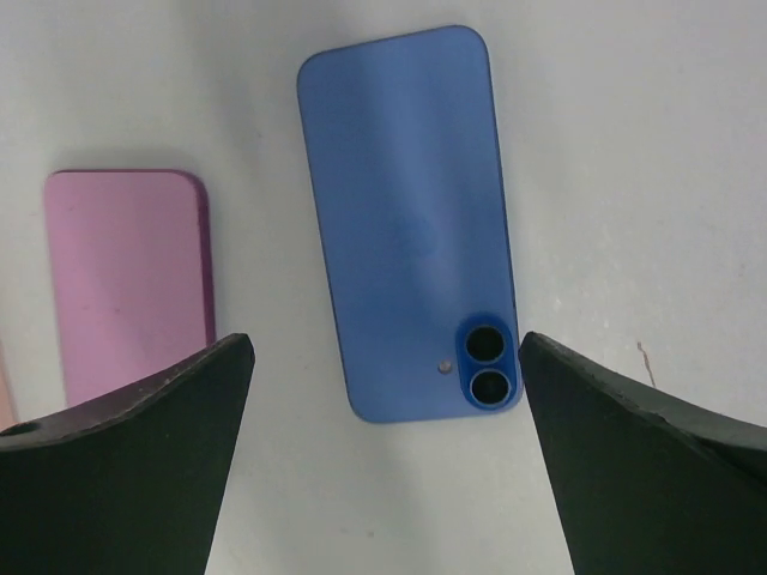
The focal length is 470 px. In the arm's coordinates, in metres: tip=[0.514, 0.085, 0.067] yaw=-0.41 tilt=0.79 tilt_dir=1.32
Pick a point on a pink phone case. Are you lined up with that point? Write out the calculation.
Pink phone case: pixel (126, 230)
Spot straight below the gripper: (403, 317)
Gap right in the picture ≈ -0.126 m
Gap up in the picture ≈ 0.039 m
Picture right, in the arm's axes = (cos(yaw), sin(yaw)) = (cos(-0.41), sin(-0.41)) = (0.917, -0.399)
Picture up, in the arm's axes = (-sin(yaw), cos(yaw)) = (0.399, 0.917)
Move = gap right * picture right + gap up * picture up = -0.126 * (0.917, -0.399) + 0.039 * (0.399, 0.917) = (-0.100, 0.086) m
New position = tip + move = (0.514, 0.085) + (-0.100, 0.086) = (0.414, 0.171) m
Length of the move = sqrt((-0.100)^2 + 0.086^2) = 0.132 m
Lined up (within 0.02 m)? 0.132 >= 0.02, so no
